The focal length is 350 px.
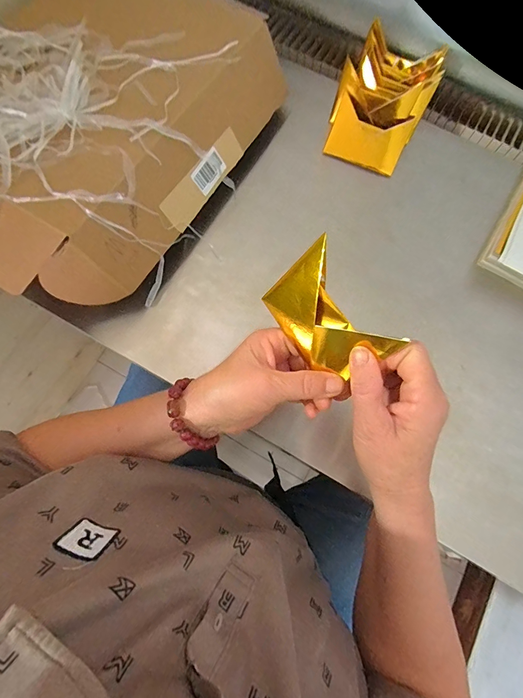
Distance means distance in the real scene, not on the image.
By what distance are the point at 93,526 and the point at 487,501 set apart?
14.46 inches

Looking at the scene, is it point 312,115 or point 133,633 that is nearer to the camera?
point 133,633

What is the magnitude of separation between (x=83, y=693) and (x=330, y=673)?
17.3 cm

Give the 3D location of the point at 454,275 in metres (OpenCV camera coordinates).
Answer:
(0.240, -0.092, 0.438)

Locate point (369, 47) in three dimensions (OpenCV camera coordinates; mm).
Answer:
(138, -384, 448)

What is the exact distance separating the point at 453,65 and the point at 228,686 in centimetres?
66.9

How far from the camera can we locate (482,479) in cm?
36.4

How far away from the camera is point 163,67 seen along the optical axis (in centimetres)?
38.8

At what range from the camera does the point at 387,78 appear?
466mm

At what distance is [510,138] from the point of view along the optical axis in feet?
1.66

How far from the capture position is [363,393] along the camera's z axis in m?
0.25

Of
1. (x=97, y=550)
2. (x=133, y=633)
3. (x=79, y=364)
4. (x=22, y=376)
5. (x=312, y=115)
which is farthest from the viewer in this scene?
(x=79, y=364)

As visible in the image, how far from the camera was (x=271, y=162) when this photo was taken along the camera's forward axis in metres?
0.48

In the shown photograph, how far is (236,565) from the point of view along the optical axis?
24.0 centimetres

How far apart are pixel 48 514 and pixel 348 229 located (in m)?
0.41

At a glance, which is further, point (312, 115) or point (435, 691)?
point (312, 115)

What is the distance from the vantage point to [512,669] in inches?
30.49

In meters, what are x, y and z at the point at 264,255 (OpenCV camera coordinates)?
(0.003, -0.113, 0.426)

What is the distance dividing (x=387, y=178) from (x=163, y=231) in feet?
0.99

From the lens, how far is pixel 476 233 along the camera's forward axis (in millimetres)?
450

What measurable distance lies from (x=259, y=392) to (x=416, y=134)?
45.8 centimetres

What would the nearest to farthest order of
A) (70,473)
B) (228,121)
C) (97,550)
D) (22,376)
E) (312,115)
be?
(97,550), (70,473), (228,121), (312,115), (22,376)
